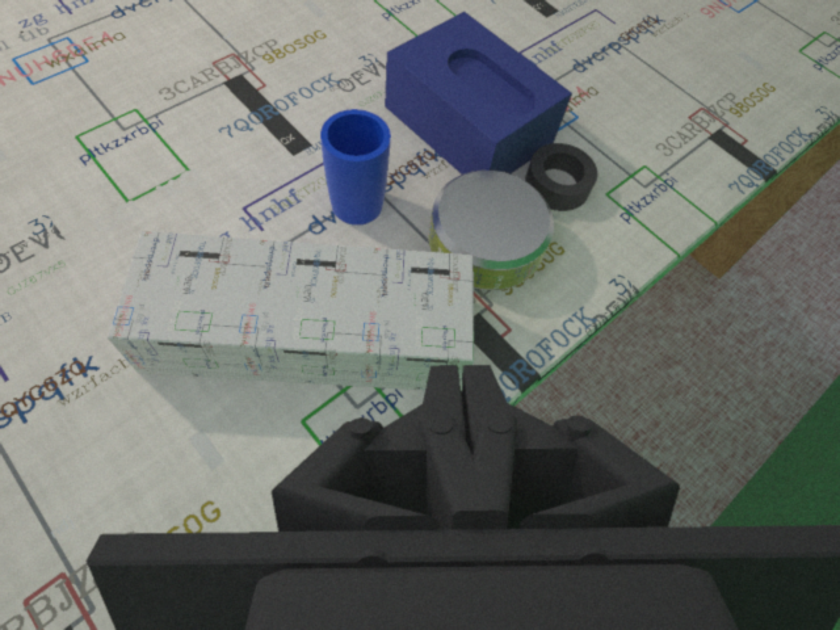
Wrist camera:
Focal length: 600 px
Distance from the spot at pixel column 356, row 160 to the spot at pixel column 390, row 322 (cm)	10.7
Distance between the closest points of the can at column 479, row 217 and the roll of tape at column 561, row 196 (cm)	1.6
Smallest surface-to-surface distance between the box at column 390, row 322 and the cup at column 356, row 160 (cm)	5.0
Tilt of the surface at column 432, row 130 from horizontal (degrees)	90
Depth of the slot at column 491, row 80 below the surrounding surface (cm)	0.8
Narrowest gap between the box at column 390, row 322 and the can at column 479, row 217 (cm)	0.7
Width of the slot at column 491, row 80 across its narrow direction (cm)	3.4
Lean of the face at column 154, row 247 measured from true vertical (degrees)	90
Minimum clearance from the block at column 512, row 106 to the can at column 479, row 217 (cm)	0.4
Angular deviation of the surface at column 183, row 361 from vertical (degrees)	0
